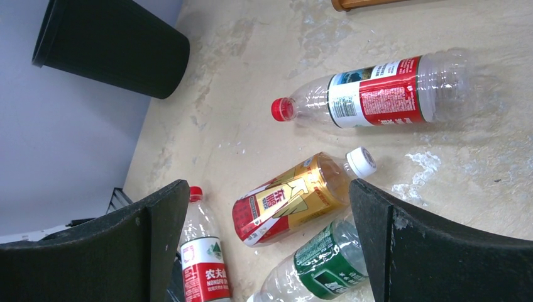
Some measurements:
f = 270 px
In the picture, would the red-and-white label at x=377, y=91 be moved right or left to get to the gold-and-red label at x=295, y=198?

Left

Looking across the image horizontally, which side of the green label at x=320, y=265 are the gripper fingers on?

Left

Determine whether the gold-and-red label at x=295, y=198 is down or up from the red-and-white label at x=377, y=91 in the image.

Down

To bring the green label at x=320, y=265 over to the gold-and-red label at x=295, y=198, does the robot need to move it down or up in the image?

Up

